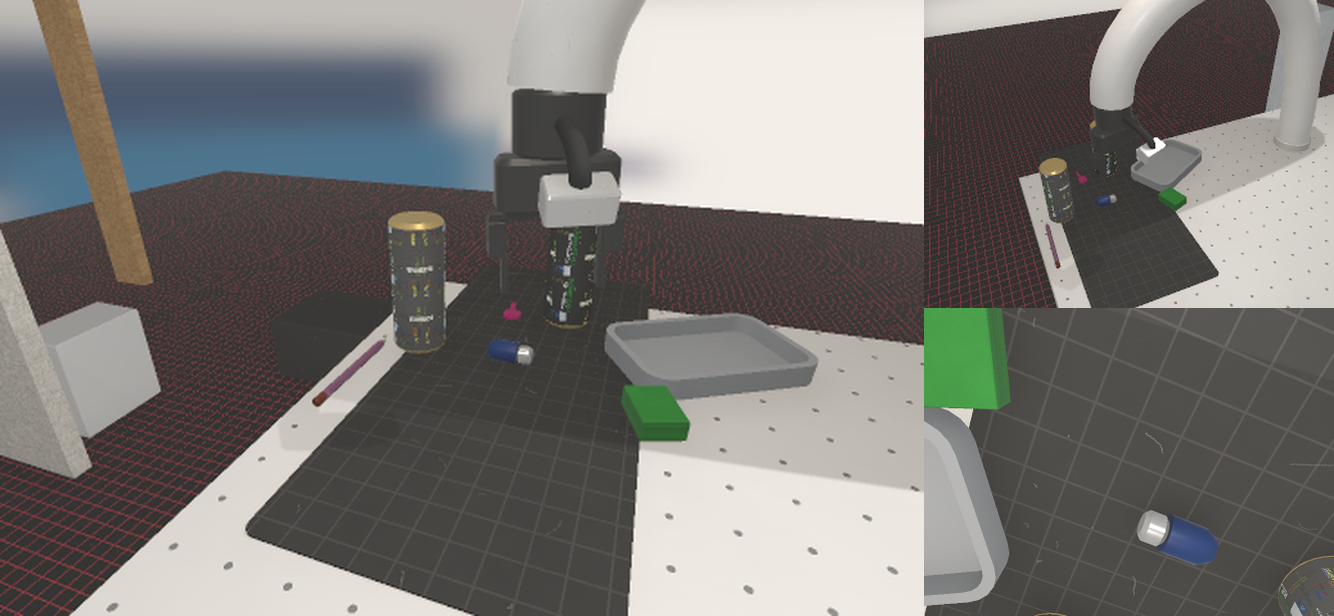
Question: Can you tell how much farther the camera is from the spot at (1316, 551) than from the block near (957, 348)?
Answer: about 5.5 centimetres

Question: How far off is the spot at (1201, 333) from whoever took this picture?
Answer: about 16.1 centimetres

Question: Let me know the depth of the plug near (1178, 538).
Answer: about 18.1 centimetres

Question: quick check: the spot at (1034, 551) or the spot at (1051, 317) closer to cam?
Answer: the spot at (1051, 317)

